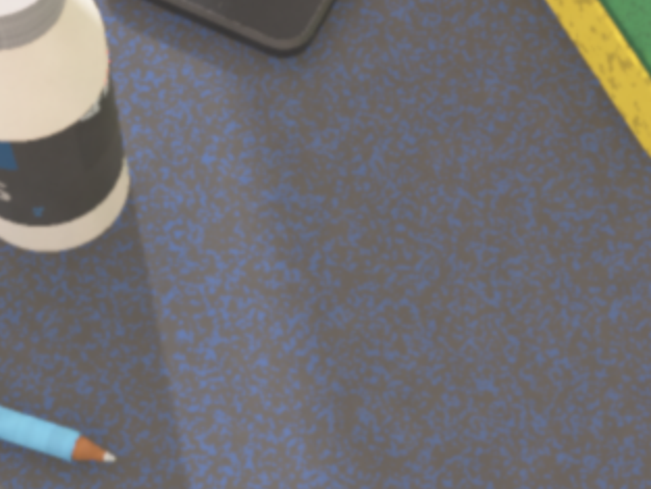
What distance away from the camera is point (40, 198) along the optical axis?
0.388 meters

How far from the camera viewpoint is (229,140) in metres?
0.433

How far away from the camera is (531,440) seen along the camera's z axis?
1.301 feet

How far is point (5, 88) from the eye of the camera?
0.346m
